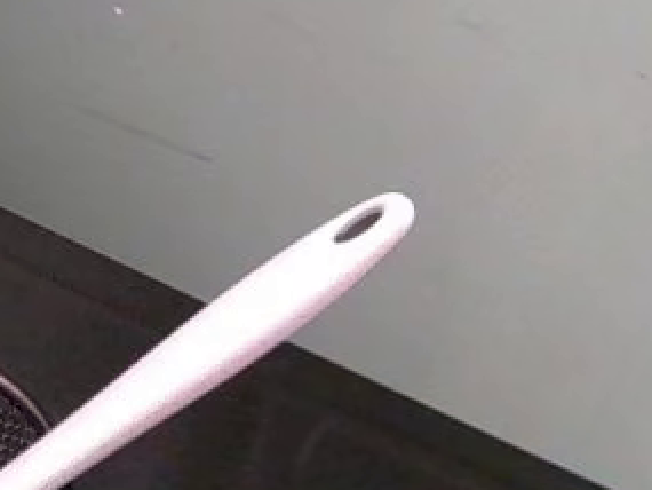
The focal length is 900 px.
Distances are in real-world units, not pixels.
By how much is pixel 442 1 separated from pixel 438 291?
231 mm

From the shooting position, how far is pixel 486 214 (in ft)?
2.352

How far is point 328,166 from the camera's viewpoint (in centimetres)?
73.3

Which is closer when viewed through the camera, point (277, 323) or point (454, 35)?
point (277, 323)

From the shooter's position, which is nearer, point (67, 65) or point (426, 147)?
point (426, 147)

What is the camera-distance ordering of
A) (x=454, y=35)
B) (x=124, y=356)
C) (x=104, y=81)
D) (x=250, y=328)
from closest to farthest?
1. (x=250, y=328)
2. (x=124, y=356)
3. (x=454, y=35)
4. (x=104, y=81)

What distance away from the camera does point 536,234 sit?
2.340 feet

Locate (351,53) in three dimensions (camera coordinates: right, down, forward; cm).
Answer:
(1.8, -14.6, 69.6)

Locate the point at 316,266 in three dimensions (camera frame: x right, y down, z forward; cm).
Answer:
(-0.2, 0.4, 16.5)

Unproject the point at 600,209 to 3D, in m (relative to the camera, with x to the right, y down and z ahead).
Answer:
(0.205, -0.026, 0.695)

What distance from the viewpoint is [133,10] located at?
724 mm

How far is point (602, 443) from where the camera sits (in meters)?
0.762

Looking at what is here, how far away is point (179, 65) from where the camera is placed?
0.732m

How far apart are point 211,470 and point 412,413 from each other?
0.115 metres

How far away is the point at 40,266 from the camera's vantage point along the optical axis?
41.8cm

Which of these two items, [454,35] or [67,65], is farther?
[67,65]

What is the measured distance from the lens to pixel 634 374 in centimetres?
73.5

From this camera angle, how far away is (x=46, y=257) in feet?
1.403

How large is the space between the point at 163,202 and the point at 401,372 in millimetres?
253

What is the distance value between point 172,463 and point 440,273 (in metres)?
0.432

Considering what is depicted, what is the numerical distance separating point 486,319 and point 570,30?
0.236 meters

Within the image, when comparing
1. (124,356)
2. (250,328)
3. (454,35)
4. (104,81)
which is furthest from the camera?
(104,81)

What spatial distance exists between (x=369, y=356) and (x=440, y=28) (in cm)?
28.2
